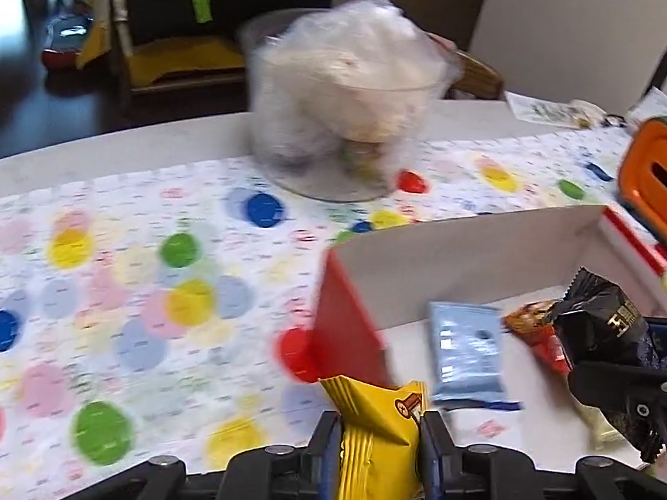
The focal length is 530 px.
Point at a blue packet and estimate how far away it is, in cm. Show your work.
Pixel: (467, 351)
Edge pixels: (431, 359), (501, 354)
Apparent span = √((501 - 431)² + (359 - 354)²) = 70 px
Actual span ≈ 5.7 cm
Distance from the camera = focal length · actual span / apparent span = 530 · 5.7 / 70 = 43.2 cm
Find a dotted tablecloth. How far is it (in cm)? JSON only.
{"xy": [118, 280], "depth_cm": 42.5}
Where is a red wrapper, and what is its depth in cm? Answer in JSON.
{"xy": [534, 326], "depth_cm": 45.3}
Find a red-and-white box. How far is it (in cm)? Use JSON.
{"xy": [358, 316], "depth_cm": 31.9}
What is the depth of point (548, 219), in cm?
43.9
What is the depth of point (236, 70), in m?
1.899
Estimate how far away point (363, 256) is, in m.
0.372
